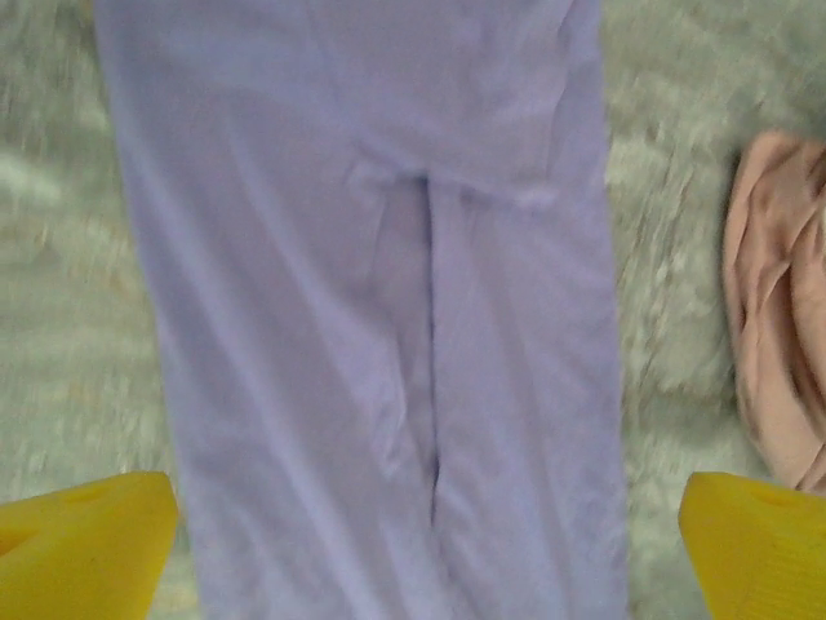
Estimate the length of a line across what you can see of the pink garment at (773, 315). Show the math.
Real size ≈ 22.6 cm
Endpoints: (773, 132), (773, 474)
Apparent size = 474 - 132 = 342 px
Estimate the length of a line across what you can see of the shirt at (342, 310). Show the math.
Real size ≈ 25.0 cm
Endpoints: (157, 318), (613, 299)
Apparent size = √((613 - 157)² + (318 - 299)²) = 456 px
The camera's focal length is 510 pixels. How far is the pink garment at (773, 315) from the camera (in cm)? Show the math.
Distance from the camera = focal length · real size / apparent size = 510 · 22.6 / 342 = 33.7 cm
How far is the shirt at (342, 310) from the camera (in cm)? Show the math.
Distance from the camera = focal length · real size / apparent size = 510 · 25.0 / 456 = 28.0 cm
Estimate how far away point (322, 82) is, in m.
0.250
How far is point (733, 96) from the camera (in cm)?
34.4
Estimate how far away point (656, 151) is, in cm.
32.0
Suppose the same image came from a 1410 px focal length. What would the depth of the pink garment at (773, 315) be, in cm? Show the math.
Distance from the camera = focal length · real size / apparent size = 1410 · 22.6 / 342 = 93.2 cm
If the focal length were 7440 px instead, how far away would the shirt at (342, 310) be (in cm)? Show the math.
Distance from the camera = focal length · real size / apparent size = 7440 · 25.0 / 456 = 407.9 cm
